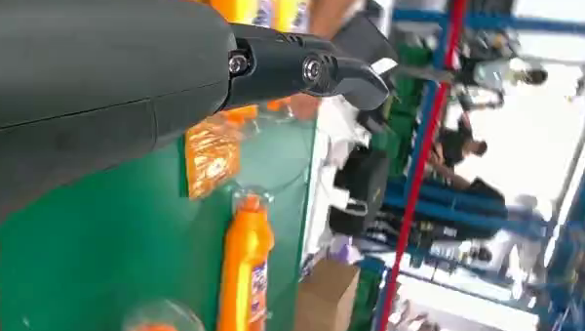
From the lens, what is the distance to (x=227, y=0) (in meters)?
0.44

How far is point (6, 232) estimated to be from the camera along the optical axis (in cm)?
32.1

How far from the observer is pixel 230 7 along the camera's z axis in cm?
43.9

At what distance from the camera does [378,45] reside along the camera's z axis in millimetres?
957

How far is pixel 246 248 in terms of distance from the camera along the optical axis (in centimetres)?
60.8

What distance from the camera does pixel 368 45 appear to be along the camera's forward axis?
0.94 m
